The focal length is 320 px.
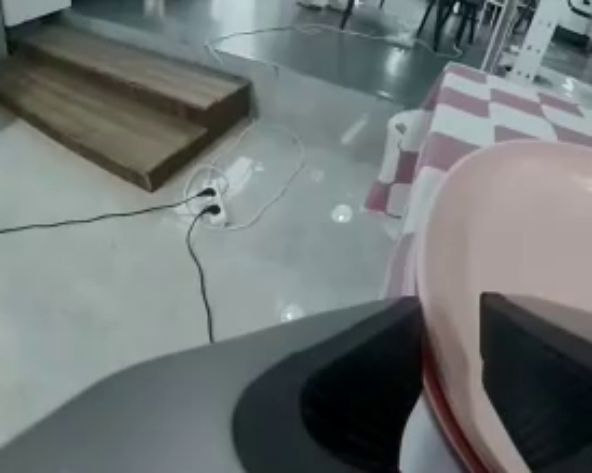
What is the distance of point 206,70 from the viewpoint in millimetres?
1633

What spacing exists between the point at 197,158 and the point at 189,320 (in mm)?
715

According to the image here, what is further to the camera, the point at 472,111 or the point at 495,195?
the point at 472,111

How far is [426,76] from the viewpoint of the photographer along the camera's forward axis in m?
1.582

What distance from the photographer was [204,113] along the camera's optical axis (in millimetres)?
1406

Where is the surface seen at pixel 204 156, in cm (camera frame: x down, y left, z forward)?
(-32.5, 40.7, 148.4)

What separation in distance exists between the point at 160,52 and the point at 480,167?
2.031 m

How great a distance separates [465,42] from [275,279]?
2.656 m

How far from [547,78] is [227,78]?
1451 millimetres

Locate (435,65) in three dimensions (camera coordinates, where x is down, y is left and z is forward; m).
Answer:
(-1.067, -0.810, 1.729)

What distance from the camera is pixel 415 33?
219.2 cm

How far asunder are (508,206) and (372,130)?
4.612 feet

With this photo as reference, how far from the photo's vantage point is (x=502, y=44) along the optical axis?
2.785 ft

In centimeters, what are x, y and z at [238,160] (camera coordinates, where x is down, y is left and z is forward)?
(-31.4, 25.5, 147.5)

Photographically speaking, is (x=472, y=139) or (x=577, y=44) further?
(x=577, y=44)

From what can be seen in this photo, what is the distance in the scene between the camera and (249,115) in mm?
1701

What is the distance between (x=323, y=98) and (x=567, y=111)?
1235 millimetres

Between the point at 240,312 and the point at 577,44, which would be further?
the point at 577,44

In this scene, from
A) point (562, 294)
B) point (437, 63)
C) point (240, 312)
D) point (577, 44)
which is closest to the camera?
point (562, 294)

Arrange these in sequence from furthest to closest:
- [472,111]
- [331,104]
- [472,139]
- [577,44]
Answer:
[577,44] > [331,104] > [472,111] > [472,139]

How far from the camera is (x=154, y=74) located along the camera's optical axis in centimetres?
156.6

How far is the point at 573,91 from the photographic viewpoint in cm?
68.8

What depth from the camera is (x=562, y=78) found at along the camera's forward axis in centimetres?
75.4
